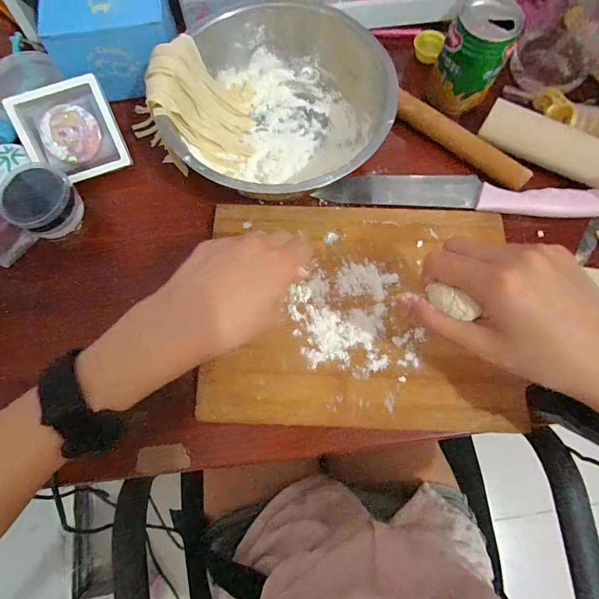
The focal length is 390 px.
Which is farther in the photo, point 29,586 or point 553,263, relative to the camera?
point 29,586

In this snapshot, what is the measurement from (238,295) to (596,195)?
1.222ft

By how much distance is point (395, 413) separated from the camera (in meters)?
0.334

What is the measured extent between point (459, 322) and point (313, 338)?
0.137 meters

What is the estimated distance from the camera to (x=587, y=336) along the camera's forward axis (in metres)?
0.215

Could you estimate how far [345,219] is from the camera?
1.262ft

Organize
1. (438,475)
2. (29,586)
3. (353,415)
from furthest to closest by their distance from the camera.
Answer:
(29,586)
(438,475)
(353,415)

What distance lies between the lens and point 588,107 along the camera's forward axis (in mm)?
401

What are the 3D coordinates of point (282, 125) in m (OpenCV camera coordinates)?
(-0.019, -0.194, 0.425)

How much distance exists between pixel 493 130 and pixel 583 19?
14.2 cm

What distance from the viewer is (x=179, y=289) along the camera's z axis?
24.1cm

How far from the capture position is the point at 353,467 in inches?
21.59

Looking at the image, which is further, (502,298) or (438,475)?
(438,475)

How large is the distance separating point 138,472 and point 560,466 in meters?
0.454

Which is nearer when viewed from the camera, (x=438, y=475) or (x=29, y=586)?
(x=438, y=475)

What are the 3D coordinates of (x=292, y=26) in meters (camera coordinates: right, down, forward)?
(-0.008, -0.283, 0.394)

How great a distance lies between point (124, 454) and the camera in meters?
0.322

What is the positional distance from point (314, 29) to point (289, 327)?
307 mm

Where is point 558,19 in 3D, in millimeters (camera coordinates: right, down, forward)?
(271, -294, 411)

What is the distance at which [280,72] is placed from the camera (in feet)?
1.405

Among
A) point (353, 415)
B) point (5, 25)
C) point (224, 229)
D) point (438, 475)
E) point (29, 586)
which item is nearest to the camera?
point (353, 415)

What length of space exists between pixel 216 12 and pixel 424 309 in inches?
16.87

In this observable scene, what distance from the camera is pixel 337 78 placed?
41.4 cm
